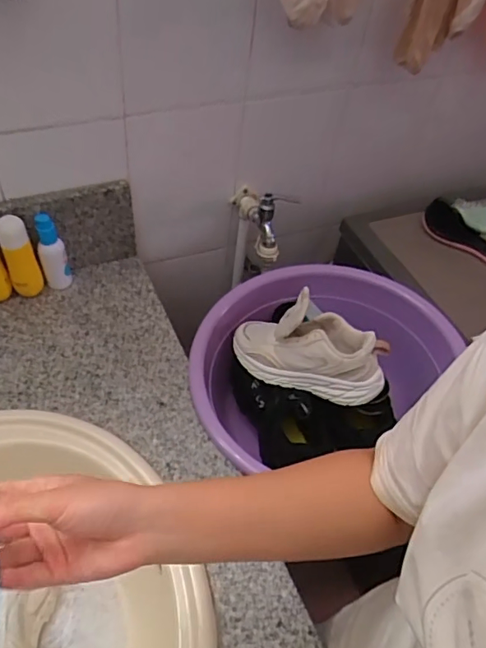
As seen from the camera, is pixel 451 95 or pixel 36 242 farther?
pixel 451 95

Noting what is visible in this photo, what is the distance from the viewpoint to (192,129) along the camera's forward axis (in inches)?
32.61

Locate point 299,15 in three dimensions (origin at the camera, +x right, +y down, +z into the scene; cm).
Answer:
(7.1, -40.4, 68.9)

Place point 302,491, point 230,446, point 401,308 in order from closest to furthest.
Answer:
point 302,491 < point 230,446 < point 401,308

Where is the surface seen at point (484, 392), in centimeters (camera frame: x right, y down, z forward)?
(14.8, 4.3, 32.3)

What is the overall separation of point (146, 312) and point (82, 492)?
1.796ft

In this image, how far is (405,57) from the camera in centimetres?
82.4

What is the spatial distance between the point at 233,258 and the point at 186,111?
35.5 centimetres

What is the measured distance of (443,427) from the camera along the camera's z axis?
35.1 centimetres

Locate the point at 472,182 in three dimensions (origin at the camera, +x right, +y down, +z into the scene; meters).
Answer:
(0.536, -0.332, 1.251)

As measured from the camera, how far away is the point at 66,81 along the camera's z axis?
0.718 meters

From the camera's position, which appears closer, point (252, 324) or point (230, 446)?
point (230, 446)

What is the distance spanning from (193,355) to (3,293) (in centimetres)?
34.8

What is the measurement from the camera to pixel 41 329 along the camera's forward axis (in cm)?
81.5

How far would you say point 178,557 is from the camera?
14.08 inches

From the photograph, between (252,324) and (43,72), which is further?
(252,324)

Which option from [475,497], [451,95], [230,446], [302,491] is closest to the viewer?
[475,497]

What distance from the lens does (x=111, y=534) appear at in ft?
1.097

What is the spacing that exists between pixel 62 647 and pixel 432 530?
526 mm

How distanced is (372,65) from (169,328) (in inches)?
22.25

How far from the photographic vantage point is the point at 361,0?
0.750 m

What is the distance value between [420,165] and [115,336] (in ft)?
2.597

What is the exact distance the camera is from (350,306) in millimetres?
930
